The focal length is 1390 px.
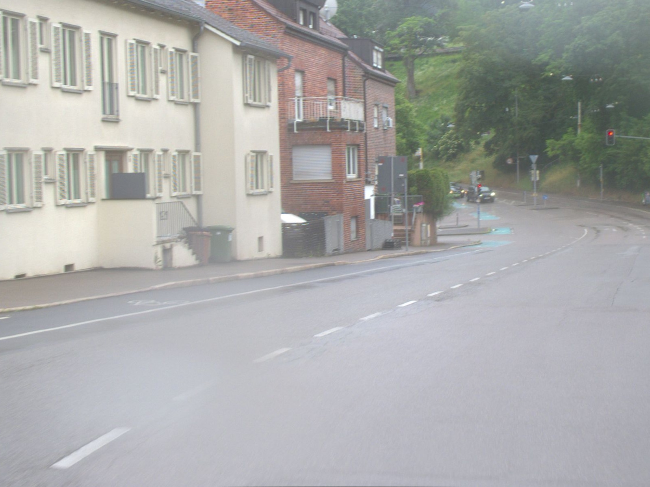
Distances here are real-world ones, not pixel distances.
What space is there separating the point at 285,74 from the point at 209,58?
4.56 meters

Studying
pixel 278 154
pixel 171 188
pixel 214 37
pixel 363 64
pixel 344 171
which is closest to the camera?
pixel 171 188

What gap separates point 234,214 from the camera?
4067cm

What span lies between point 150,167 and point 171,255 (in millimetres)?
3463

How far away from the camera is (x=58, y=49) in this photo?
3089 cm

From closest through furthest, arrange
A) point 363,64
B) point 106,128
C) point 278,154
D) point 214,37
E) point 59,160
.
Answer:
point 59,160
point 106,128
point 214,37
point 278,154
point 363,64

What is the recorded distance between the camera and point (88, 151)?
32.7m

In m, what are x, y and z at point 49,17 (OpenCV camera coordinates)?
(-6.00, -4.90, 30.31)

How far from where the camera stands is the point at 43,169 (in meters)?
30.0

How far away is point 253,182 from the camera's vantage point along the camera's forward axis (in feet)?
134

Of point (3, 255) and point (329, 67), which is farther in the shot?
point (329, 67)

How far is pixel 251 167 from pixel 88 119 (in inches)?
354

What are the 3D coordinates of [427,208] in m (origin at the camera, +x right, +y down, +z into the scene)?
(5.04, -1.71, 68.73)

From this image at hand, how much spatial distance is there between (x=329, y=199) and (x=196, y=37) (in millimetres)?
12882

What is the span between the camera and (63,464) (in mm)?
8262

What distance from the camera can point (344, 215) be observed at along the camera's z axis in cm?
4945

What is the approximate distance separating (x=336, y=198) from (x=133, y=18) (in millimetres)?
17348

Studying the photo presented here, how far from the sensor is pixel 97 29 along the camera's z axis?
32.8 meters

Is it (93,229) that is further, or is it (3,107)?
(93,229)

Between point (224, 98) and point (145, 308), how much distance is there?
66.6 ft

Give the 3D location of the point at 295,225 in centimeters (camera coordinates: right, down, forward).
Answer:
(-94, -57, 4523)

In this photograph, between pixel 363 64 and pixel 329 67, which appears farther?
pixel 363 64

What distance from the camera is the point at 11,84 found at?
28699 millimetres
